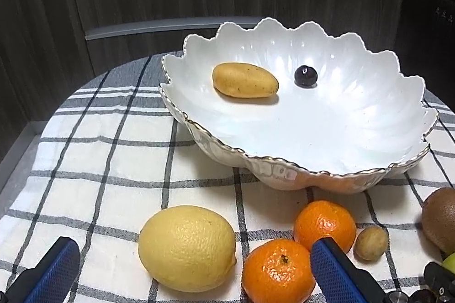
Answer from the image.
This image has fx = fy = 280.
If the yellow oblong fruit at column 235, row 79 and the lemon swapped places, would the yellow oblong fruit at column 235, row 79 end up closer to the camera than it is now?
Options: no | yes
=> yes
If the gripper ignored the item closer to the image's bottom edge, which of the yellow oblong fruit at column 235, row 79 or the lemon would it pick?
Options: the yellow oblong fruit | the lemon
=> the yellow oblong fruit
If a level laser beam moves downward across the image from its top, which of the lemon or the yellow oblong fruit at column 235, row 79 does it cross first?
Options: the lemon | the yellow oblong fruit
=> the yellow oblong fruit
